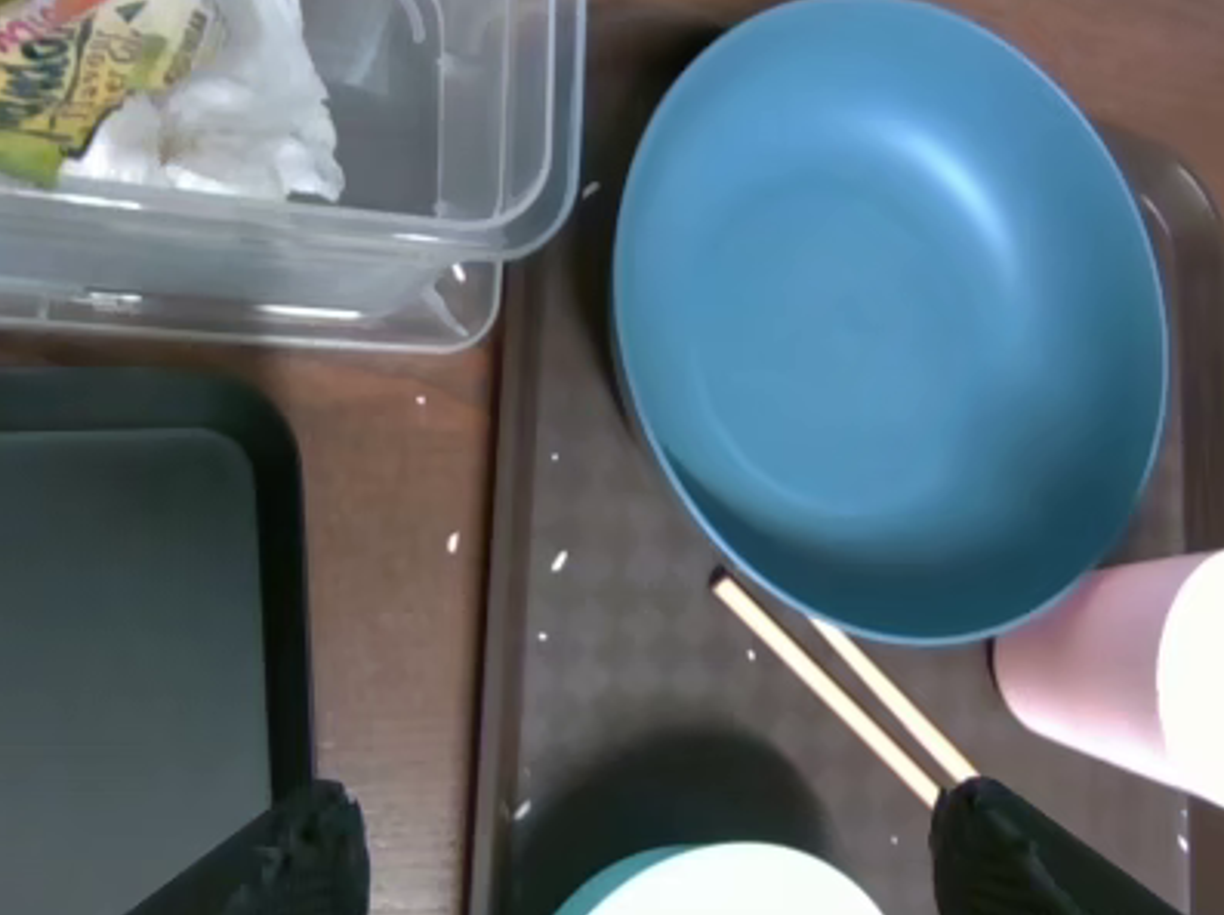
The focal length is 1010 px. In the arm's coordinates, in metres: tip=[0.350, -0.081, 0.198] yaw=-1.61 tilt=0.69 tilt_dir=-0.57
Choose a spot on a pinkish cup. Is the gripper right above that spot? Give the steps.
Pinkish cup: at (1173, 673)
Where the gripper would land: (359, 677)
Offset right in the picture ≈ 0.214 m
Offset up in the picture ≈ 0.004 m
Picture right, in the arm's axes = (cos(yaw), sin(yaw)) = (cos(-1.61), sin(-1.61)) = (-0.039, -0.999)
Picture up, in the arm's axes = (-sin(yaw), cos(yaw)) = (0.999, -0.039)
Move = offset right × picture right + offset up × picture up = 0.214 × (-0.039, -0.999) + 0.004 × (0.999, -0.039) = (-0.004, -0.214) m
New position = tip + move = (0.350, -0.081) + (-0.004, -0.214) = (0.346, -0.295) m
Length of the move = √((-0.004)² + (-0.214)²) = 0.214 m
Lined up (within 0.02 m)? 0.214 ≥ 0.02, so no
